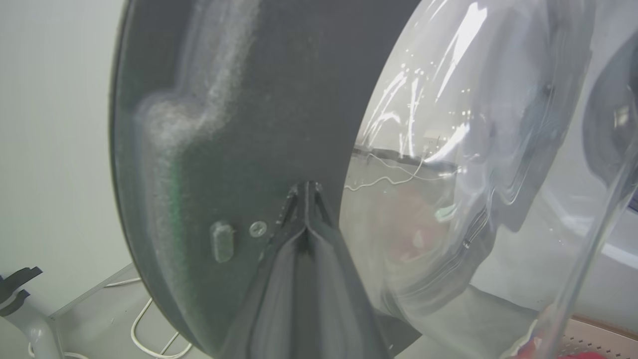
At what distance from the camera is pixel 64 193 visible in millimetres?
559

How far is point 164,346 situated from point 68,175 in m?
0.478

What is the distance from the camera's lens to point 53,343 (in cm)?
53.0

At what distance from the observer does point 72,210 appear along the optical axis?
58.2cm

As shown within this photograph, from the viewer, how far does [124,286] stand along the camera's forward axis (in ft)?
2.464

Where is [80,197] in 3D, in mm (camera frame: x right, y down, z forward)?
(-598, 62, 592)

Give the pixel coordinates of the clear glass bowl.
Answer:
[473, 149]

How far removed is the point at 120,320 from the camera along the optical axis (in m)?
0.646

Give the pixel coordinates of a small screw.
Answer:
[257, 229]

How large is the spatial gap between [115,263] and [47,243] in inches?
8.29

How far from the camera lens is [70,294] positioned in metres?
0.621

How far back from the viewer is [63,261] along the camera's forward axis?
587mm

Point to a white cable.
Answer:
(136, 324)

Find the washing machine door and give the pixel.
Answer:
(239, 114)

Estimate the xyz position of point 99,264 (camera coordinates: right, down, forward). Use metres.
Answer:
(-0.629, 0.266, 0.679)

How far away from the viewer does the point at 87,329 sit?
2.031 ft
